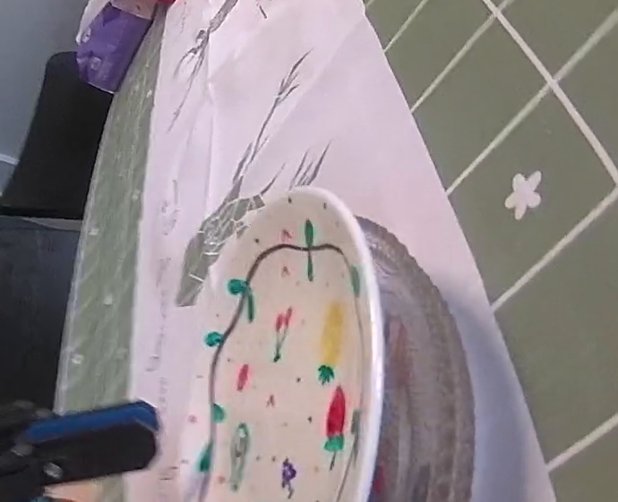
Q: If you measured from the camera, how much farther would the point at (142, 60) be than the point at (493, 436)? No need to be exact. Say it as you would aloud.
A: seventy-four centimetres
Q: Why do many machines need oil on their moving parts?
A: Oil reduces friction, so the parts wear less and stay cooler.
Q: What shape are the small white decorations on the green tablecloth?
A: Flower-shaped
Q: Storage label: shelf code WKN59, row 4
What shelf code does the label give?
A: WKN59
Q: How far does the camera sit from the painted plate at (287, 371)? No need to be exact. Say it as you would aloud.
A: nineteen centimetres
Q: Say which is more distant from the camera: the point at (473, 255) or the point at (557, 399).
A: the point at (473, 255)
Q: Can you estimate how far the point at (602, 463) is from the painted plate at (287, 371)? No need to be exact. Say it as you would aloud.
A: nine centimetres
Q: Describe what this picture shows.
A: A cream dish painted with colorful fruit or vegetable designs is tilted against a ridged, see-through dish on a table with a white runner over a green cloth, with a dark gripper at the lower left.
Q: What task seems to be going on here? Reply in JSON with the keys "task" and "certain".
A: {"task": "handling a decorated dish next to a clear ridged dish on a table", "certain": false}
